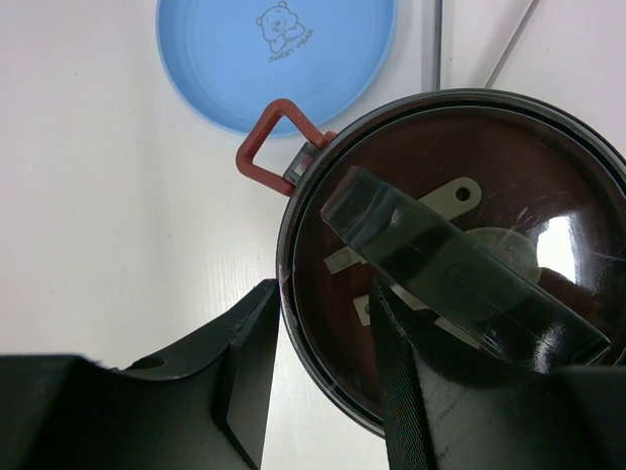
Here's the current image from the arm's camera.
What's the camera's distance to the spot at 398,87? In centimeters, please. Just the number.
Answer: 32.5
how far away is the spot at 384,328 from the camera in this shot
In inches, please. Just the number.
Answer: 4.6
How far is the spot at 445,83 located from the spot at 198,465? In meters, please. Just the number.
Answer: 0.325
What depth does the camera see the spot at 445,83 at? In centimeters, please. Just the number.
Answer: 31.9
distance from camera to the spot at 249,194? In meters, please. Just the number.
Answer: 0.349
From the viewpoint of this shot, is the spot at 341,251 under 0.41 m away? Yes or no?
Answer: Yes
